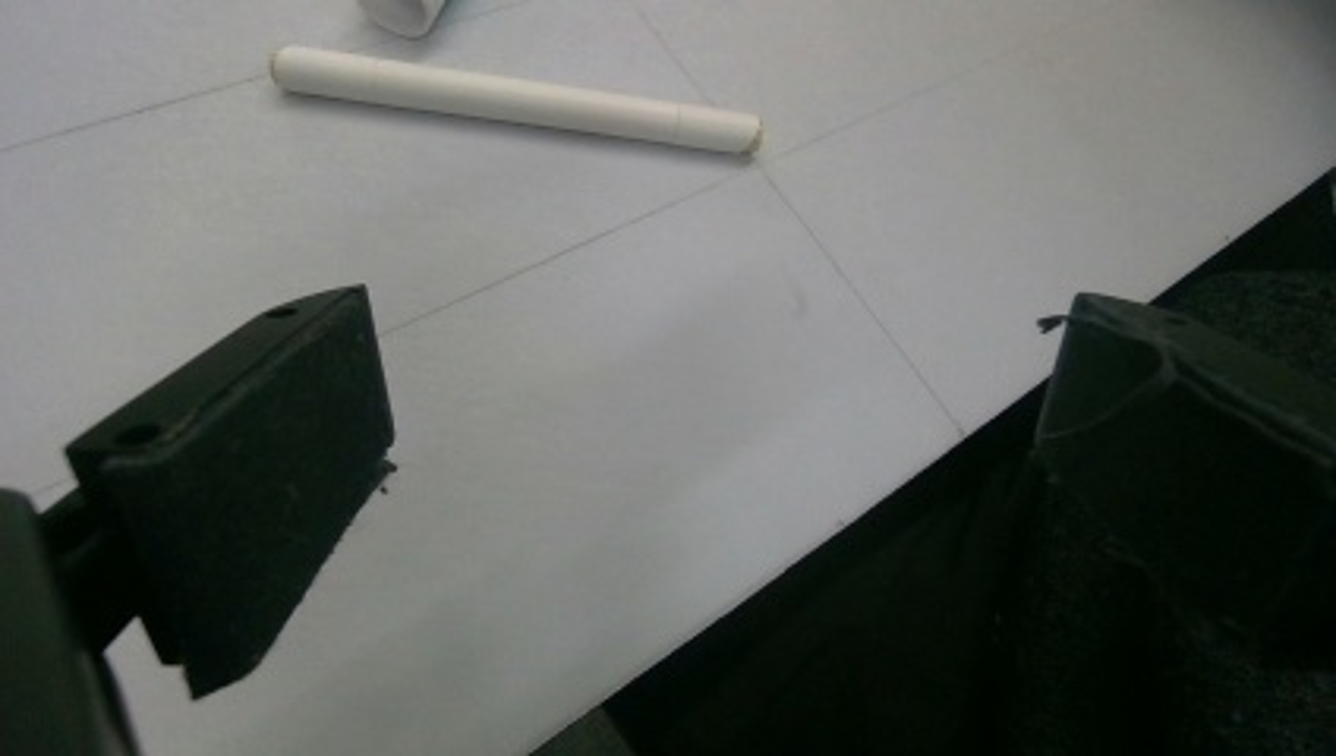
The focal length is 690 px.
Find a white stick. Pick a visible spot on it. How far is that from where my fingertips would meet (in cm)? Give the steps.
Where the fingertips would meet: at (698, 348), depth ≈ 10.8 cm
White stick: at (313, 70), depth ≈ 19.5 cm
Forward = object depth − fingertip depth = 19.5 − 10.8 = 8.7 cm
Right of the fingertips ≈ -10.7 cm
Down from the fingertips ≈ -8.4 cm
Total distance = √(forward² + right² + down²) = √(8.7² + (-10.7)² + (-8.4)²) = 16.1 cm
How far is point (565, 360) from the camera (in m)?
0.186
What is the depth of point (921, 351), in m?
0.211
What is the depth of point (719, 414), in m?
0.189
